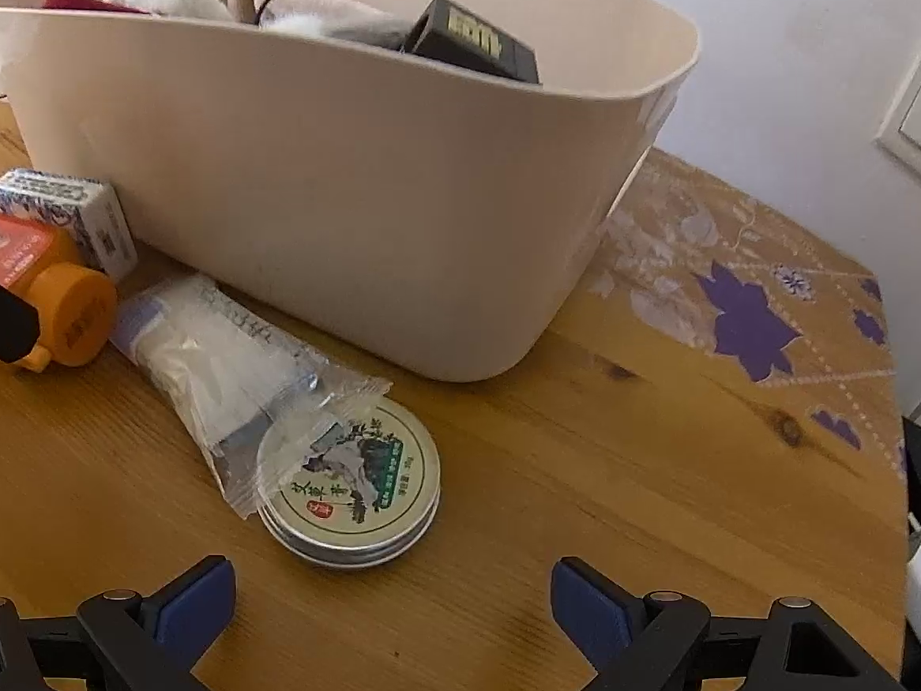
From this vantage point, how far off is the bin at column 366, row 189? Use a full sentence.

The distance between the lens and the bin at column 366, row 189 is 14.0 cm.

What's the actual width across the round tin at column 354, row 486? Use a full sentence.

A grasp on the round tin at column 354, row 486 requires a jaw opening of about 5.0 cm.

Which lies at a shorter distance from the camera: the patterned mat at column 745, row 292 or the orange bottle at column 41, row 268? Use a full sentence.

Between the patterned mat at column 745, row 292 and the orange bottle at column 41, row 268, the lens is nearest to the orange bottle.

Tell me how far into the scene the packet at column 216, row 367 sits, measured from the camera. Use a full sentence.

The range from the camera to the packet at column 216, row 367 is 16.6 cm.

